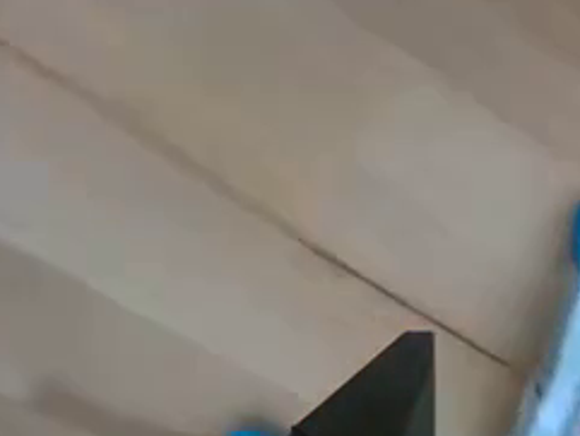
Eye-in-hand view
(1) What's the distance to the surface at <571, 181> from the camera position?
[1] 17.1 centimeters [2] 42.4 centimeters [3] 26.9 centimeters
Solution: 1
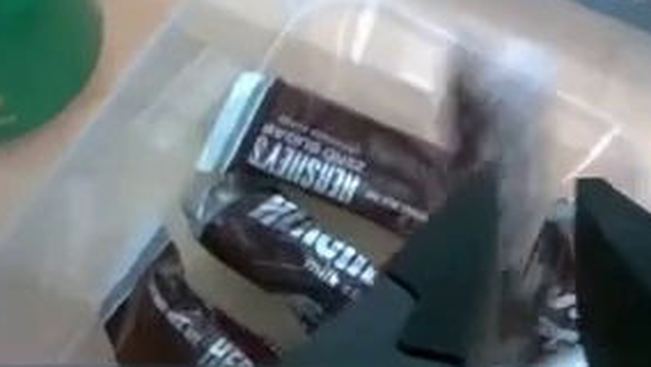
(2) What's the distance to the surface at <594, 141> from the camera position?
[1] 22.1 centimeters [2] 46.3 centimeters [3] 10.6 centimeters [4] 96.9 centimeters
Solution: 1
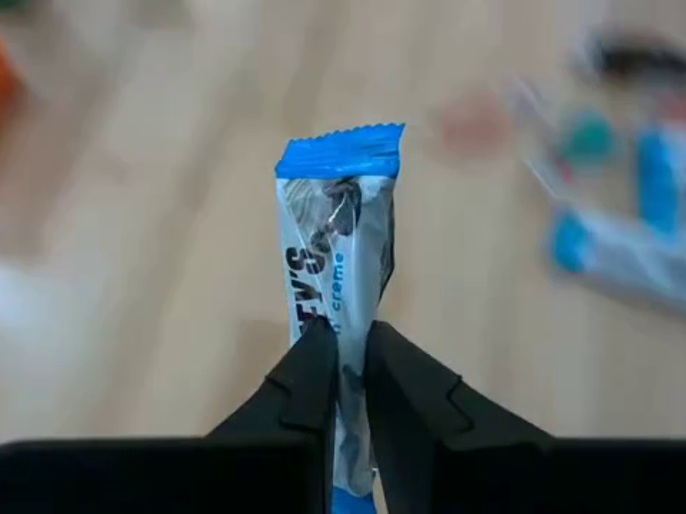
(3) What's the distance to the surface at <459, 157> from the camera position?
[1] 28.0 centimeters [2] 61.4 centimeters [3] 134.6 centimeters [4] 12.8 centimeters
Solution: 1
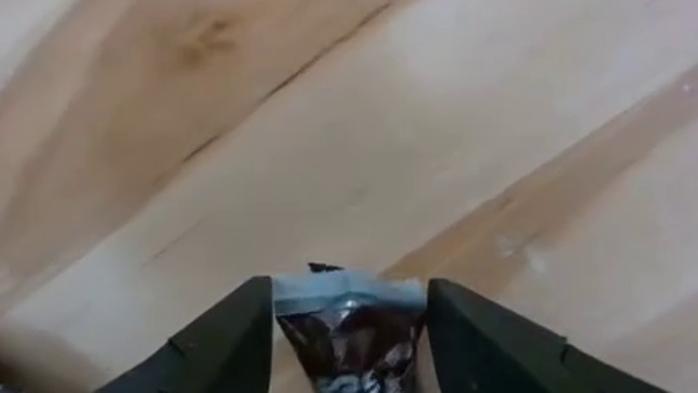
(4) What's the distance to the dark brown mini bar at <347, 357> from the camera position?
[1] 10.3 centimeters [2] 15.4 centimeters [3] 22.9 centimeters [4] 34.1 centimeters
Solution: 1
